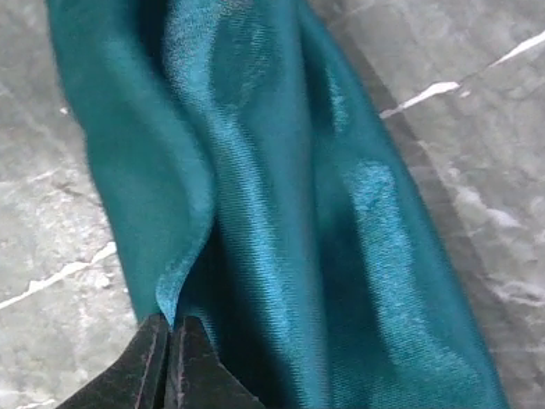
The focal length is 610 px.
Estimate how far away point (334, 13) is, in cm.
18.1
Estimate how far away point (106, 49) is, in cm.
17.2
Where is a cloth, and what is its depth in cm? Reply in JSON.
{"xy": [275, 235], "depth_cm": 14.3}
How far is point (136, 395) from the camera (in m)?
0.093
